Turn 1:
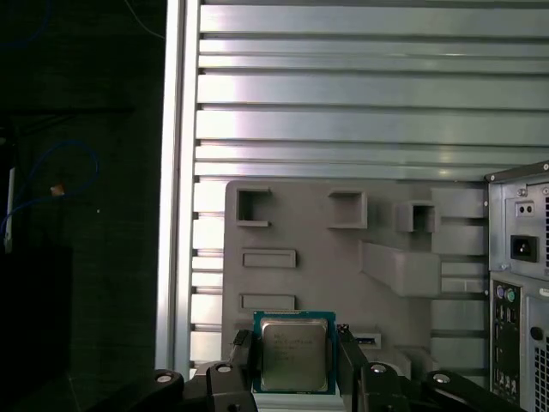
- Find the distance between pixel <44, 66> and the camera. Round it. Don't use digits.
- Fifty inches
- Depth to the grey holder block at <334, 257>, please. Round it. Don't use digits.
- Fourteen inches
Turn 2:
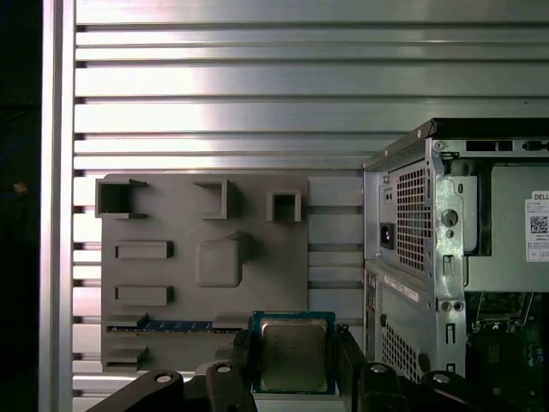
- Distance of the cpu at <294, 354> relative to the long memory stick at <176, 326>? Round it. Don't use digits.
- Nine inches
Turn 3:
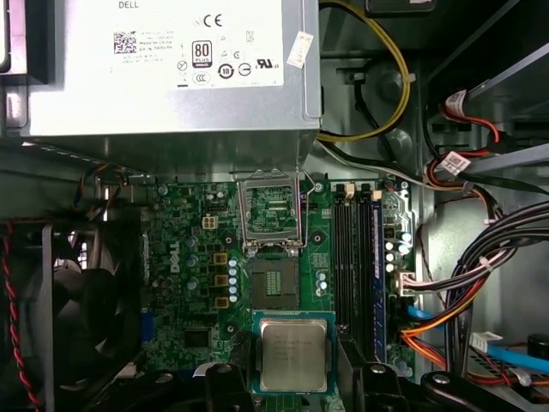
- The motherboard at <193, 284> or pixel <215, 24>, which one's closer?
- Pixel <215, 24>
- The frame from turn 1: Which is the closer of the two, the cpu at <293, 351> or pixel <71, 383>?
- The cpu at <293, 351>
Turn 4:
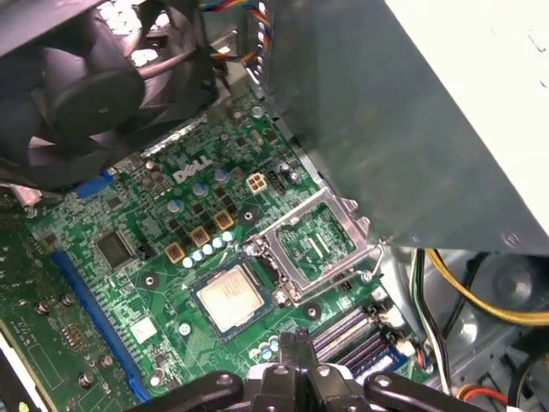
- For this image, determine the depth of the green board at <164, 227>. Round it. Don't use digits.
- Nine inches
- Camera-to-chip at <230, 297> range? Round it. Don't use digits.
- Eight inches
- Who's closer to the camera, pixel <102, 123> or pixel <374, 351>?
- Pixel <102, 123>
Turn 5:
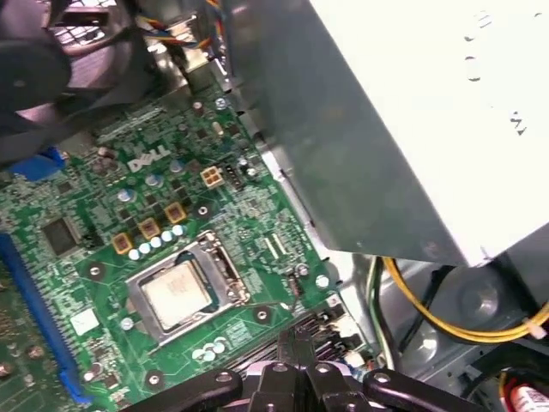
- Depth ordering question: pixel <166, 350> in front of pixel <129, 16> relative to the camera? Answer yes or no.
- No
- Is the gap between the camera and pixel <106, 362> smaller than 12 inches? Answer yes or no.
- Yes
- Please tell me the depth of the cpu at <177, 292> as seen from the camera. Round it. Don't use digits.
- Eight inches
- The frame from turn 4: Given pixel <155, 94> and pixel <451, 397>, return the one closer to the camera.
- Pixel <451, 397>
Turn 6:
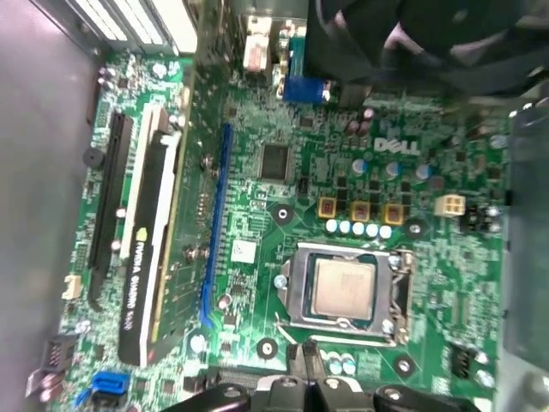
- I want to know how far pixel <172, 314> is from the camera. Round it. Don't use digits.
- Five inches
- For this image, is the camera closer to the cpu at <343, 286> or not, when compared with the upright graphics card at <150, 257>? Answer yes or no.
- No
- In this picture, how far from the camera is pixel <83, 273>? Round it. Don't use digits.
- Eight inches
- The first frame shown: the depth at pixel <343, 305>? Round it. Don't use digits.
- Fourteen inches
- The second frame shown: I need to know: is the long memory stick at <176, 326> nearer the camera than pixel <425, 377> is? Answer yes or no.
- No
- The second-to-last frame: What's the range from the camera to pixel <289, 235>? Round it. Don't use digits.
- Nine inches
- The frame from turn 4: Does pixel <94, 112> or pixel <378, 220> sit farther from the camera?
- Pixel <378, 220>
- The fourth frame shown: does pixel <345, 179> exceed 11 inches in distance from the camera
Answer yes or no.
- No
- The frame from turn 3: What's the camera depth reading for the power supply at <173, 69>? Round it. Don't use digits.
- Six inches
